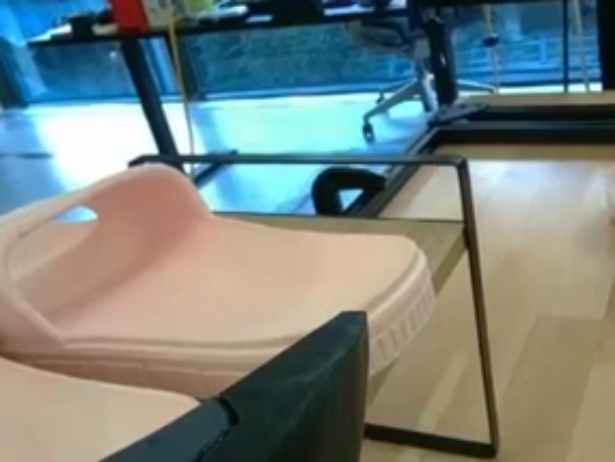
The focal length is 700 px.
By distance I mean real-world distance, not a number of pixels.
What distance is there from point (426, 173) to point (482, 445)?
41.9 centimetres

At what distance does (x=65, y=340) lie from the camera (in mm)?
267

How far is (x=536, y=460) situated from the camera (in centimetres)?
37.4

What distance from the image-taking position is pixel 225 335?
0.24m

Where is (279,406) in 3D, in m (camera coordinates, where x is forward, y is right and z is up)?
(0.074, -0.003, -0.018)

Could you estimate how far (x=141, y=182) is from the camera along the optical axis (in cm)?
31.6

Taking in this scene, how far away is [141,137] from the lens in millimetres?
4001

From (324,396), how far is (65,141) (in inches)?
172.31

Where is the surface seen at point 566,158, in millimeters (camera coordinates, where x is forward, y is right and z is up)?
(710, 276, 77)

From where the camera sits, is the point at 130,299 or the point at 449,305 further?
the point at 449,305

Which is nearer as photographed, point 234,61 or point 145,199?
point 145,199

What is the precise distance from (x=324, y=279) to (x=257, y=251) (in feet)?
0.17

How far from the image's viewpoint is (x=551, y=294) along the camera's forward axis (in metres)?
0.51

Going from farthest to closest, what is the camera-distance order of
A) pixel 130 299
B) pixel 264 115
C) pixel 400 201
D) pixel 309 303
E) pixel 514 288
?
1. pixel 264 115
2. pixel 400 201
3. pixel 514 288
4. pixel 130 299
5. pixel 309 303

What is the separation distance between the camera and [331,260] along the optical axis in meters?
0.27

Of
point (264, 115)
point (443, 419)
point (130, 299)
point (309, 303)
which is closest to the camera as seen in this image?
point (309, 303)

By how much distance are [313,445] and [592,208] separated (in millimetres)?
590

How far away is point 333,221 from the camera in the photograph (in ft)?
1.19

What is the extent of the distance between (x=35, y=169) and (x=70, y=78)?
85.7cm

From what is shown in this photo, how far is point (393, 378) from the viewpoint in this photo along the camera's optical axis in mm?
471

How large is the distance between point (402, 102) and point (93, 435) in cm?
337.3

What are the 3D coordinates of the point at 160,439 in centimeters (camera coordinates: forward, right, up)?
(7.0, -1.3, -2.0)

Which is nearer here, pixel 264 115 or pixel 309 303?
pixel 309 303
